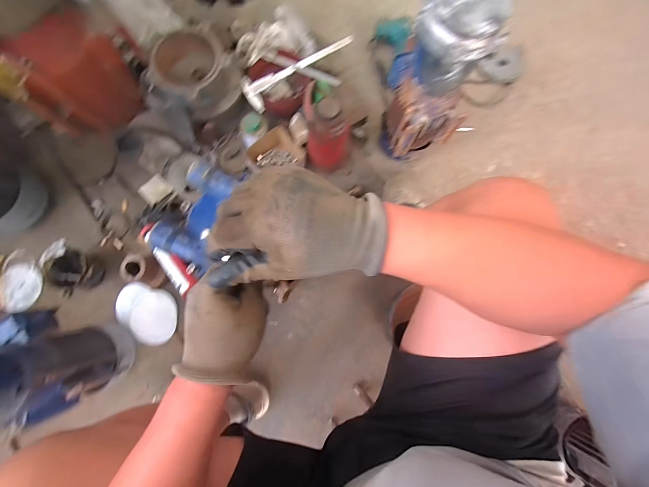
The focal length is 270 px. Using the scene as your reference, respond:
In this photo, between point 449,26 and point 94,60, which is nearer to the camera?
point 449,26

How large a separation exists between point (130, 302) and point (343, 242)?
856 millimetres

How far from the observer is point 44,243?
0.871m

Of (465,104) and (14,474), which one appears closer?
(14,474)

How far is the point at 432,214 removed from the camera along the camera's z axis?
244 mm

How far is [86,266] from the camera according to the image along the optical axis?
0.785 meters

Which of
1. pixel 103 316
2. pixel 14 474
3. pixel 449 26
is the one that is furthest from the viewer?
pixel 103 316

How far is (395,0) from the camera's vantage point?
1127 millimetres

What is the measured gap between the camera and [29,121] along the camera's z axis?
2.954ft

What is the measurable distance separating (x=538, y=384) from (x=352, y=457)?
24.6 cm

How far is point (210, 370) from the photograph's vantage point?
0.258m

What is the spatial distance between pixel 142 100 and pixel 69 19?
0.691 feet

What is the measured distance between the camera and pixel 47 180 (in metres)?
0.856

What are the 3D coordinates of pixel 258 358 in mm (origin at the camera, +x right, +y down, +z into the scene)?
(-190, 331, 787)

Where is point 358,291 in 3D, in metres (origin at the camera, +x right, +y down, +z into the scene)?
(0.107, 0.150, 0.847)

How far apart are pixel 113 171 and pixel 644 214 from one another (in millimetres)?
1864

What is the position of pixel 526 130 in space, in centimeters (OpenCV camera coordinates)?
(75.8, -42.5, 102.3)

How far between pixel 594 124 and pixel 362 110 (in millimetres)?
908

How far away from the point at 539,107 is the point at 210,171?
1.185 meters

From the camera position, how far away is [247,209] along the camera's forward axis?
21.4 centimetres

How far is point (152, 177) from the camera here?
2.909 ft

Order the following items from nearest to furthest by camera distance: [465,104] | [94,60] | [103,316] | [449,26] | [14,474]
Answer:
[14,474]
[449,26]
[94,60]
[103,316]
[465,104]

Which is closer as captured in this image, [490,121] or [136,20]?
[136,20]
